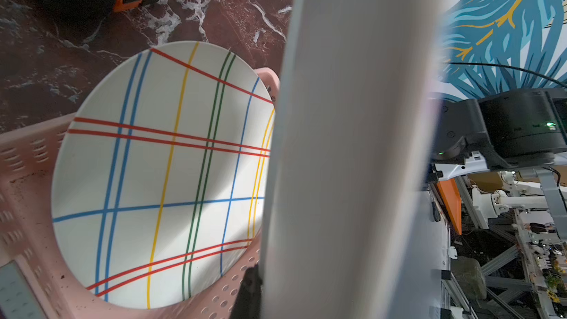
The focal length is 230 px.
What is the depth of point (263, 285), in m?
0.077
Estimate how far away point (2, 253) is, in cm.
12.8
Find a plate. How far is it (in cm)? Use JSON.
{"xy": [160, 175], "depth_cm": 21.7}
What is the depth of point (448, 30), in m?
0.606
